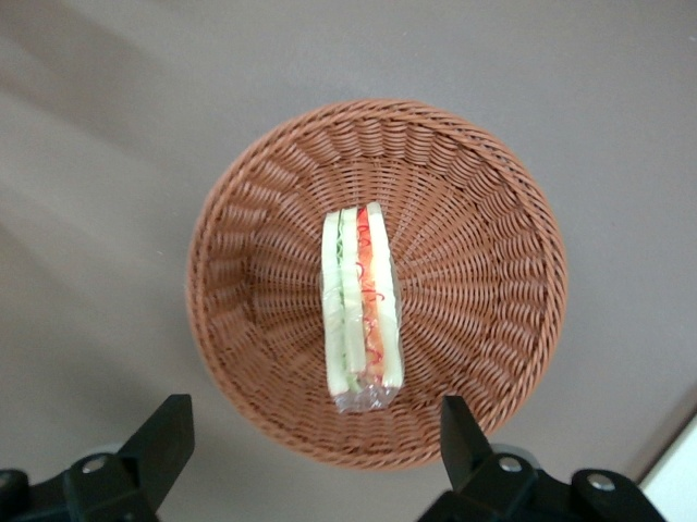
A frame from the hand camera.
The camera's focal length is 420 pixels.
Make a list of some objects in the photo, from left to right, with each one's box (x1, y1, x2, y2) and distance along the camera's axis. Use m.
1. brown wicker basket: [188, 100, 566, 470]; 0.355 m
2. wrapped sandwich: [322, 202, 404, 412]; 0.284 m

